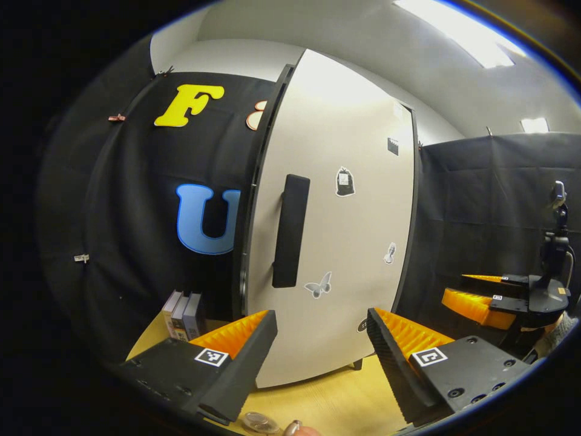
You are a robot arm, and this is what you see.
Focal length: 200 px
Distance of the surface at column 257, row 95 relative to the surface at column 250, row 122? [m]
0.210
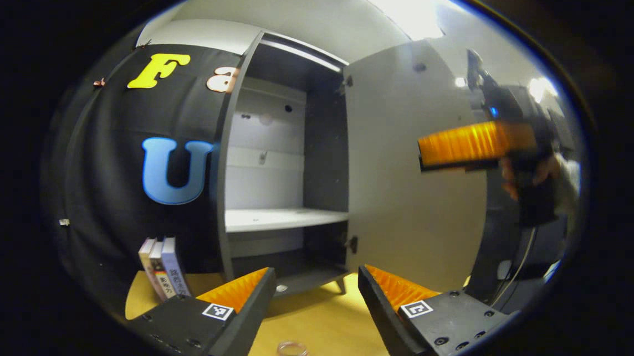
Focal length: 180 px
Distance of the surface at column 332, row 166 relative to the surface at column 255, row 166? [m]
0.266
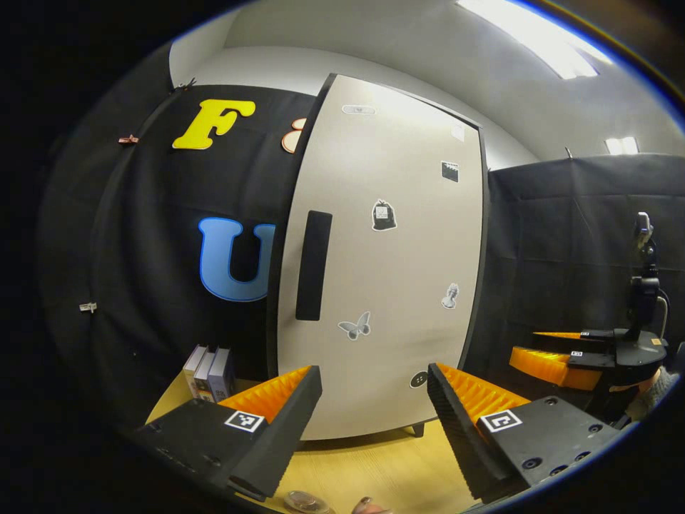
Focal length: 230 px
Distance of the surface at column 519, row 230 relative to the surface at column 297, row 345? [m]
1.312
